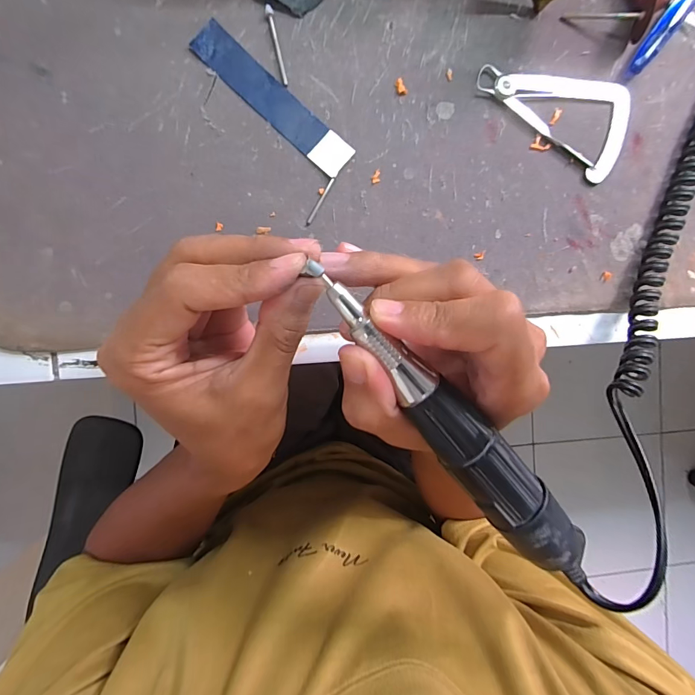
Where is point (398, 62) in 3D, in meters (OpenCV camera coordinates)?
(0.030, -0.165, 0.224)

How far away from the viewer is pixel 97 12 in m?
0.204

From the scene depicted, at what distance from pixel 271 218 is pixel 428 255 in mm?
95

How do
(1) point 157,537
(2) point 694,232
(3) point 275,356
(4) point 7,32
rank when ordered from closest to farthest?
(3) point 275,356
(4) point 7,32
(2) point 694,232
(1) point 157,537

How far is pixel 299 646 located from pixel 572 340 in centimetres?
24.4

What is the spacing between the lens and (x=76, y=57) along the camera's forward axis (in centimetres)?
20.5

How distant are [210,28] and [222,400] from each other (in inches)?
7.99

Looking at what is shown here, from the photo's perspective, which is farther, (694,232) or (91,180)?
(694,232)

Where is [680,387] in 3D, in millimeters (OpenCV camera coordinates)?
(994, 118, 1153)

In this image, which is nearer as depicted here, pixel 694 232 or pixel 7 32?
pixel 7 32

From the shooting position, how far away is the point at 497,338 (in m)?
0.123

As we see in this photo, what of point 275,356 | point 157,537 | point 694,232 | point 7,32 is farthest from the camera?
point 157,537

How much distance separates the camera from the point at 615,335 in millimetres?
248

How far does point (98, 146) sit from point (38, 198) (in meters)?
0.042

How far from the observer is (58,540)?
387 mm

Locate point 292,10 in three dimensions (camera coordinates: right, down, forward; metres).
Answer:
(-0.031, -0.187, 0.215)

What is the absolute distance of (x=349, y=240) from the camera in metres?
0.227

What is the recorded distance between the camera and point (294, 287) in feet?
0.459

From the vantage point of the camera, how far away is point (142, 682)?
0.196 metres

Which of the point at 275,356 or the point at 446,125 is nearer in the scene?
the point at 275,356

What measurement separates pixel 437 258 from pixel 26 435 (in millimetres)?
631

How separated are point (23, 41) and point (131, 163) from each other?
0.080 metres

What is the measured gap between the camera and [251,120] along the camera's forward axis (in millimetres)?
216
